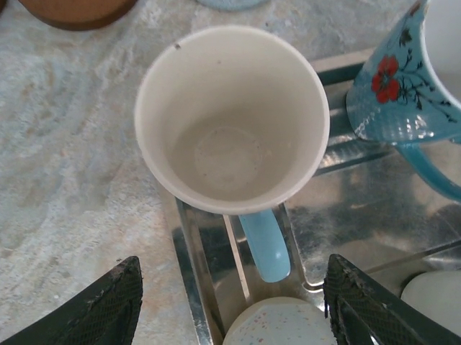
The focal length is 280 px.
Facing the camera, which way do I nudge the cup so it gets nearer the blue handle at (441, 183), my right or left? left
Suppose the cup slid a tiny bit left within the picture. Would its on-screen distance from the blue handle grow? yes
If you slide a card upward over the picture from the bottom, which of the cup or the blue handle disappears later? the cup
